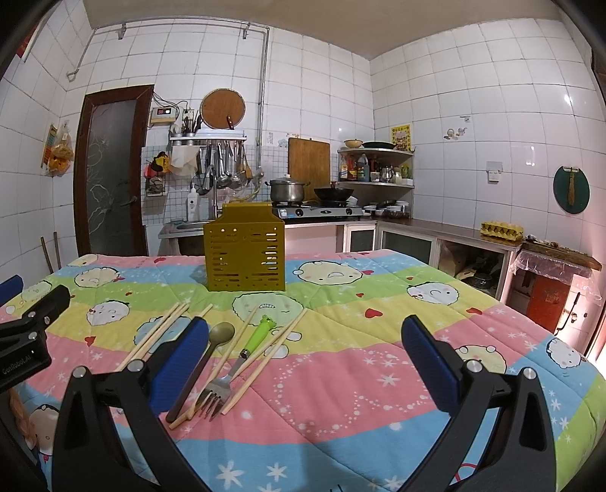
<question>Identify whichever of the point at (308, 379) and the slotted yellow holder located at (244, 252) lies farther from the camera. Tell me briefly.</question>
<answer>Looks like the slotted yellow holder located at (244, 252).</answer>
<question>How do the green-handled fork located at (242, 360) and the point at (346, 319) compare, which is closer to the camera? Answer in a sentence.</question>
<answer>The green-handled fork located at (242, 360) is closest.</answer>
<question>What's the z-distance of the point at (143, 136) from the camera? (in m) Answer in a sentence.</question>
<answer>The camera is 1.300 metres from the point at (143, 136).</answer>
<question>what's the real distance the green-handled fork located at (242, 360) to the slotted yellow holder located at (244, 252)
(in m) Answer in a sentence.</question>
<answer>I get 0.224 metres.</answer>
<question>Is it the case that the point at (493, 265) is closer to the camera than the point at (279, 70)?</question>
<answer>yes</answer>
